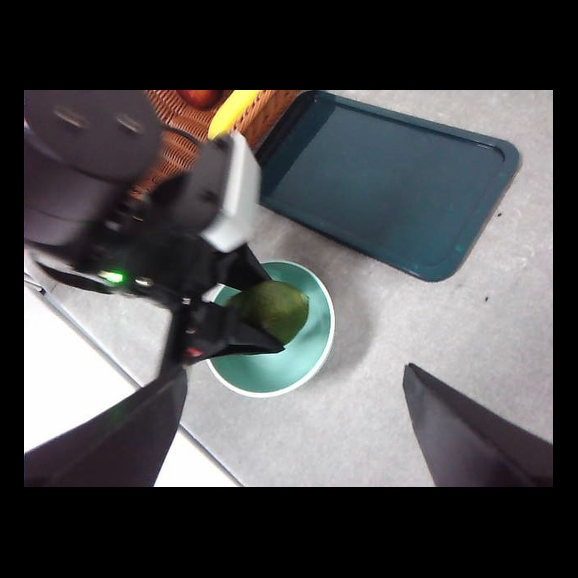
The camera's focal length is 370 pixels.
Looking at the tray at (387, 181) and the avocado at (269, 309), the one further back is the tray.
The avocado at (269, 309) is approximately 0.053 m in width.
